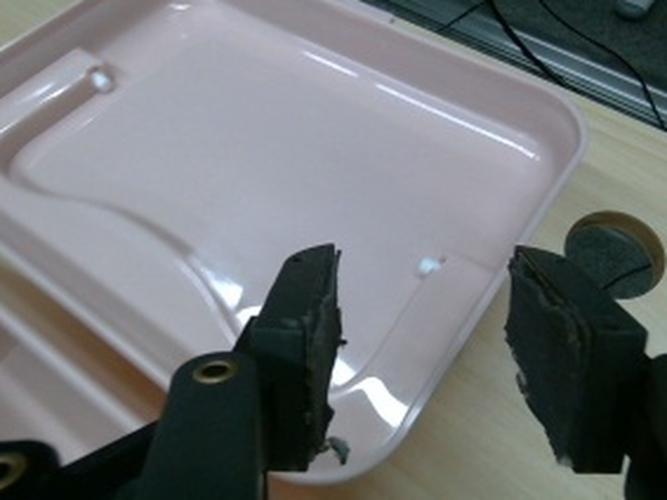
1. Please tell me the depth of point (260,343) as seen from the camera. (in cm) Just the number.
7.3
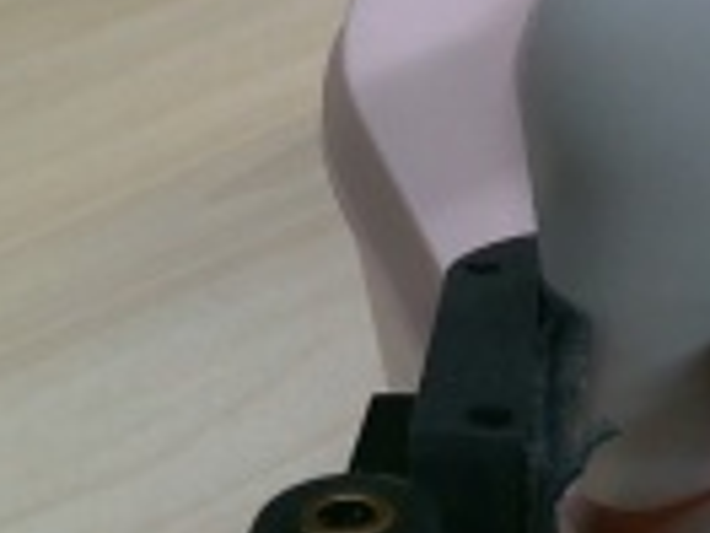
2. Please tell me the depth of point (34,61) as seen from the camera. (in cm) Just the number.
32.3
